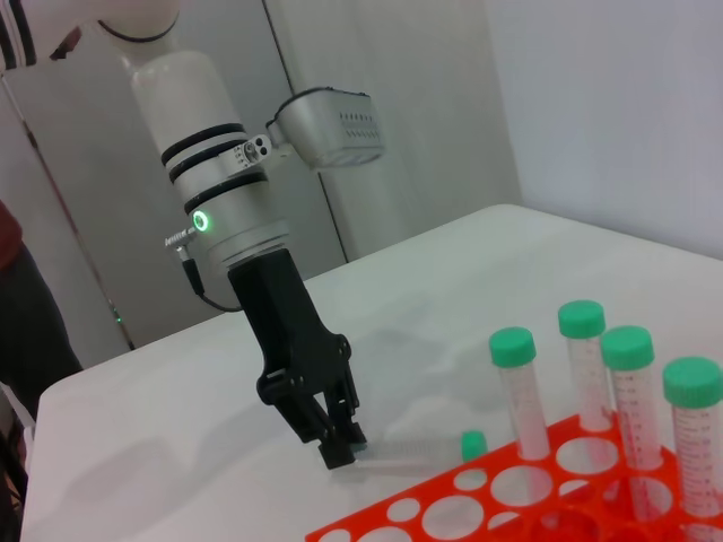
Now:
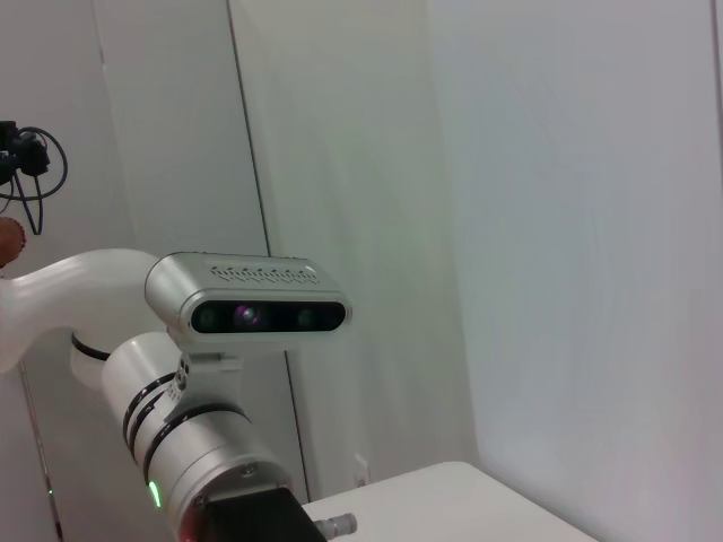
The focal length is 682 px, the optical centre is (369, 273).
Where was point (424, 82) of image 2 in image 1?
out of view
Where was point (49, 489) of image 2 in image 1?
[116, 314]
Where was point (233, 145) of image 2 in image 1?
out of view
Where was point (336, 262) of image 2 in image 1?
[352, 44]
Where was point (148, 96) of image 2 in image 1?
out of view
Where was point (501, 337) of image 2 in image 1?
[534, 66]
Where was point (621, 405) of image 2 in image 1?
[665, 101]
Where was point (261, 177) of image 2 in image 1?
out of view
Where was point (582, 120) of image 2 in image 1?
out of view
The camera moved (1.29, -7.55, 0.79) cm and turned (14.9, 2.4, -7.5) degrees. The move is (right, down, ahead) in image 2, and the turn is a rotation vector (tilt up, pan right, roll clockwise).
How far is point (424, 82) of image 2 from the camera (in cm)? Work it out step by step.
Match in image 1: out of view, so can't triangulate
Depth ≈ 100.4 cm
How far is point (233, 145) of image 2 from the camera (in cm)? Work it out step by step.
Match in image 1: out of view, so can't triangulate
Depth ≈ 202.9 cm
